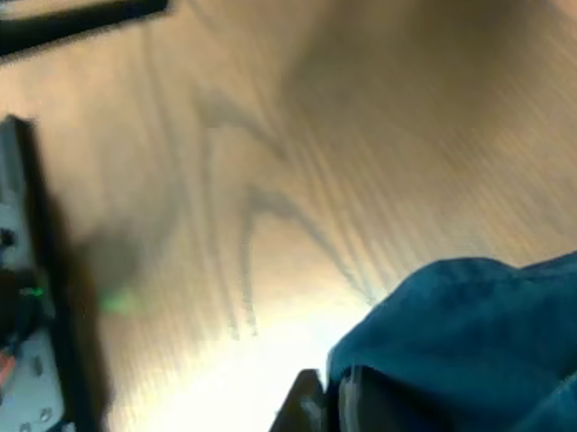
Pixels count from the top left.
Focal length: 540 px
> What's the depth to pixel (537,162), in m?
0.280 m
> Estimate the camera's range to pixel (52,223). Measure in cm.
46.8 cm
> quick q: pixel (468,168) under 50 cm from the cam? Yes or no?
Yes
